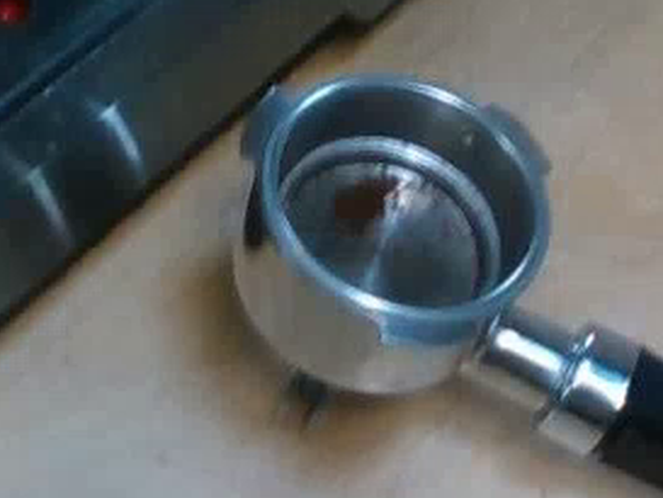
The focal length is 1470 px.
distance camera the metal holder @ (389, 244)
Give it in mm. Looks like 307 millimeters.
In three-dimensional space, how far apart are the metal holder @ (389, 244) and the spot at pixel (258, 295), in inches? Looks like 1.3 inches.
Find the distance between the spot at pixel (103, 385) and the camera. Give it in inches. Its depth is about 13.0 inches.
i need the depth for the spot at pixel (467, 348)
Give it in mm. The spot at pixel (467, 348) sits about 292 millimeters away.
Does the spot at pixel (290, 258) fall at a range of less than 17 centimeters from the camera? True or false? false
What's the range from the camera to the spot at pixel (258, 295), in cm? Approximately 29.1 centimeters.
